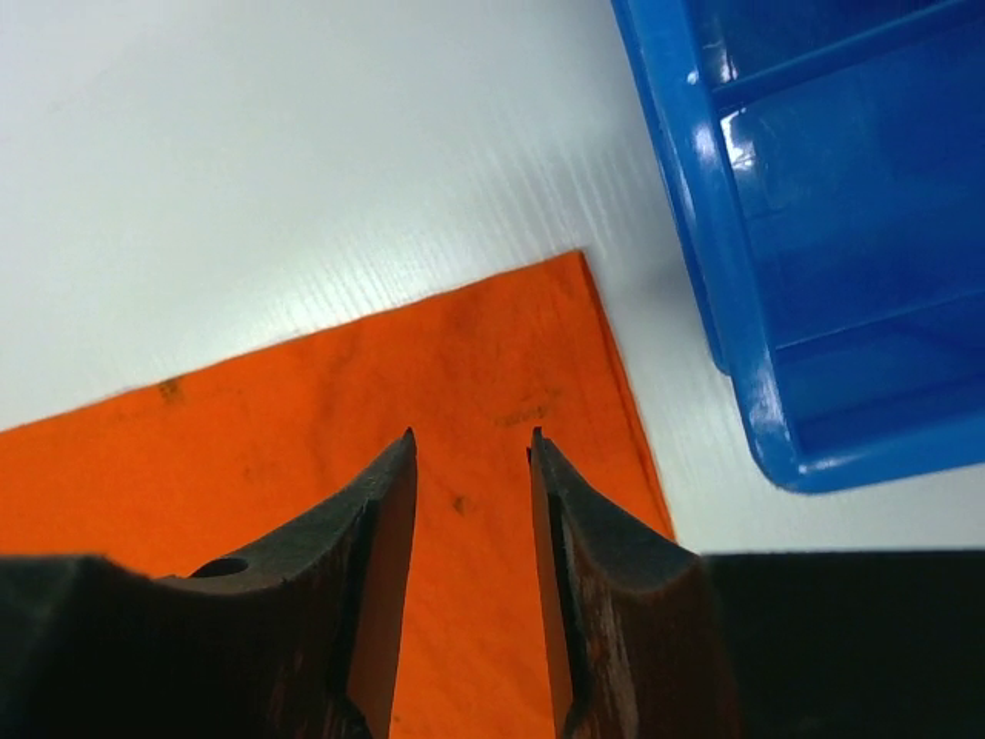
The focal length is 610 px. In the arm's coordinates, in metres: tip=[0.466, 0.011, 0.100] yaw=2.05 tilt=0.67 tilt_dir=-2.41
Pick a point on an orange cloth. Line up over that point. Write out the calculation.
Orange cloth: pixel (159, 478)
Going straight down, the gripper lands at: (522, 376)
Error right in the image ~ -0.166 m
Error up in the image ~ -0.053 m
Image right, in the arm's axes = (cos(yaw), sin(yaw)) = (cos(2.05), sin(2.05)) = (-0.461, 0.887)
Image up, in the arm's axes = (-sin(yaw), cos(yaw)) = (-0.887, -0.461)
Move = error right * image right + error up * image up = -0.166 * (-0.461, 0.887) + (-0.053) * (-0.887, -0.461) = (0.124, -0.123) m
Target = tip + move = (0.466, 0.011) + (0.124, -0.123) = (0.590, -0.112) m
Length of the move = sqrt(0.124**2 + (-0.123)**2) = 0.175 m
Already lined up (within 0.02 m)? 0.175 >= 0.02, so no
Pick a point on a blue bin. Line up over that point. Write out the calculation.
Blue bin: pixel (819, 123)
Going straight down, the gripper lands at: (522, 376)
Error right in the image ~ 0.094 m
Error up in the image ~ 0.085 m
Image right, in the arm's axes = (cos(yaw), sin(yaw)) = (cos(2.05), sin(2.05)) = (-0.461, 0.887)
Image up, in the arm's axes = (-sin(yaw), cos(yaw)) = (-0.887, -0.461)
Move = error right * image right + error up * image up = 0.094 * (-0.461, 0.887) + 0.085 * (-0.887, -0.461) = (-0.119, 0.044) m
Target = tip + move = (0.466, 0.011) + (-0.119, 0.044) = (0.347, 0.055) m
Length of the move = sqrt((-0.119)**2 + 0.044**2) = 0.127 m
Already lined up (within 0.02 m)? 0.127 >= 0.02, so no
